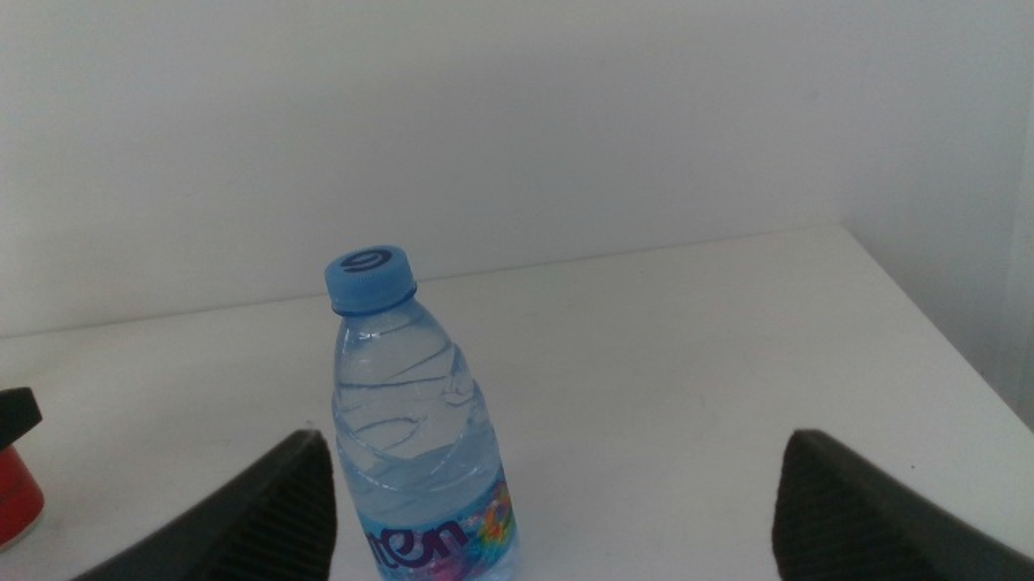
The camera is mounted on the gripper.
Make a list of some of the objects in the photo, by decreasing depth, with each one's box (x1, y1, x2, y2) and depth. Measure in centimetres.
1. red round object: [0, 445, 44, 549]; 41.8 cm
2. clear plastic water bottle: [326, 245, 519, 581]; 28.0 cm

